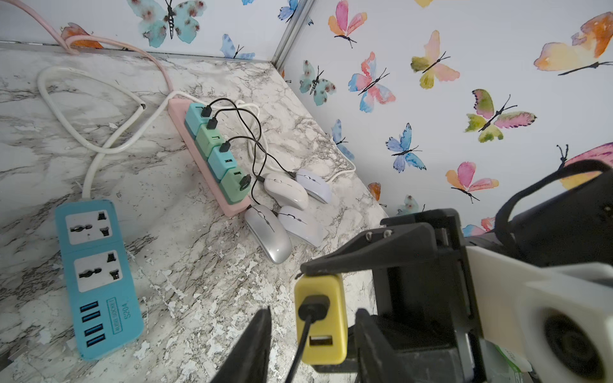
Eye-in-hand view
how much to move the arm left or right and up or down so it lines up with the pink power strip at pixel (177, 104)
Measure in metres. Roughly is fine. left 0.24, up 0.05
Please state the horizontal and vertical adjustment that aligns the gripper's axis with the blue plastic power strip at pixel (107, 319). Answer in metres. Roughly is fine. left 0.21, down 0.12
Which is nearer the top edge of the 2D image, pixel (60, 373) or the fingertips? the fingertips
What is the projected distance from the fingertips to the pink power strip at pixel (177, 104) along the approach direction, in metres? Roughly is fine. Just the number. 0.36
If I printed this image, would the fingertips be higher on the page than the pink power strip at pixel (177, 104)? no
